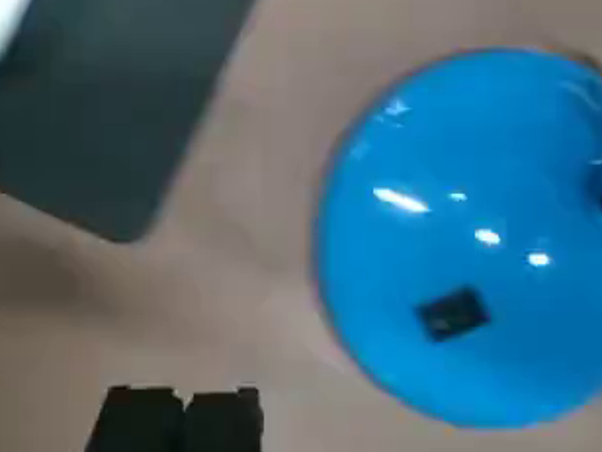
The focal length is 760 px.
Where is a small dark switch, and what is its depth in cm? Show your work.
Location: (446, 314)
Endpoints: (425, 327), (482, 301)
Size in pixels = sqrt((482 - 425)^2 + (327 - 301)^2) = 63 px
Actual size ≈ 2.0 cm
Depth = focal length * actual size / size in pixels = 760 * 2.0 / 63 = 24.1 cm
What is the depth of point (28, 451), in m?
0.265
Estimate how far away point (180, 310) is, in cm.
26.8
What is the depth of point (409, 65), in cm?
27.1
